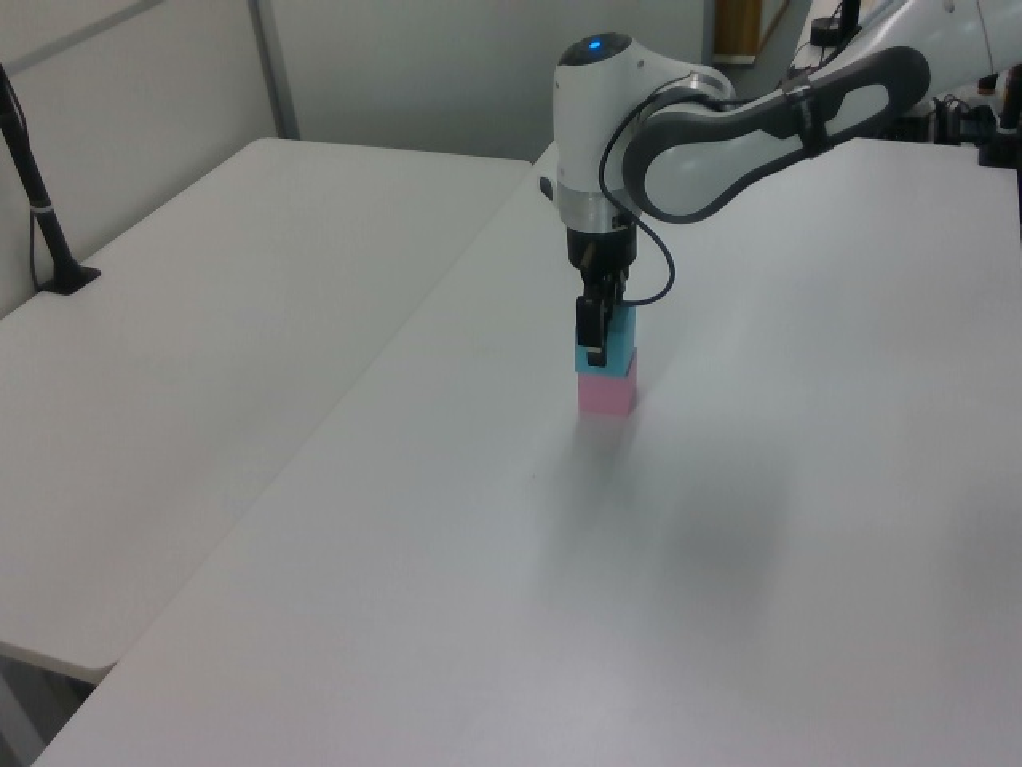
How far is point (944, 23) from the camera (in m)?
0.79
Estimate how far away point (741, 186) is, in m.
0.85
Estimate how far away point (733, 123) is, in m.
0.83
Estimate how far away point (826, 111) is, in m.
0.81
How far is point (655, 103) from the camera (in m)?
0.90
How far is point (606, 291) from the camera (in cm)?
104.6
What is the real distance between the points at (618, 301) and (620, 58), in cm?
32.3
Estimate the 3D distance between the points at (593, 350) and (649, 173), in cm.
27.6
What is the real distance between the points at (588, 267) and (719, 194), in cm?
20.8
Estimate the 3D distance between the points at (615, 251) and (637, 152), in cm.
17.2
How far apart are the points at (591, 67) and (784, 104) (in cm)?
18.3
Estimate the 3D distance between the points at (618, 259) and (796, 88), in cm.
27.1
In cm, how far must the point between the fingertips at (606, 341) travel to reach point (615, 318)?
4.1
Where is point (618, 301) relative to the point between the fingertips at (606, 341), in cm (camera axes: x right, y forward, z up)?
1.6, 0.8, 4.7
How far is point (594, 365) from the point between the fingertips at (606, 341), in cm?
5.3
